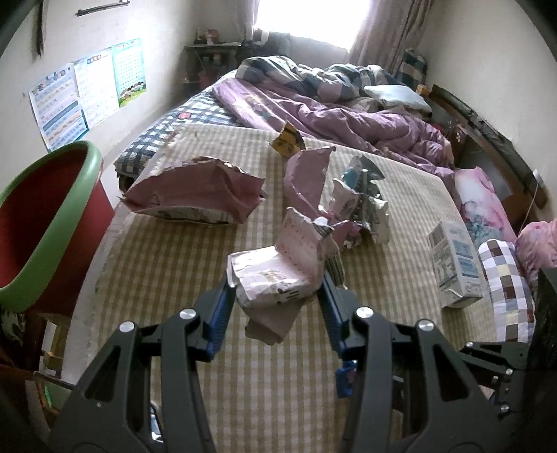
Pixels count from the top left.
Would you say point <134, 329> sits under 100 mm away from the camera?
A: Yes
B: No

A: Yes

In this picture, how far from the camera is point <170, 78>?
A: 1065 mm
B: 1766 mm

B: 1766 mm

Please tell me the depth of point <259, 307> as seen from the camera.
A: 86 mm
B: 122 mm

A: 86 mm

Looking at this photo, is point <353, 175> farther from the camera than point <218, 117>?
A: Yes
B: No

B: No

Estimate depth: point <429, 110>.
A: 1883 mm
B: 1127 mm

B: 1127 mm

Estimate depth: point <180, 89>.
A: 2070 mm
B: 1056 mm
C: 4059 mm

A: 2070 mm

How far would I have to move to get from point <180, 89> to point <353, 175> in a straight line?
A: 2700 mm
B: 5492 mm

A: 2700 mm

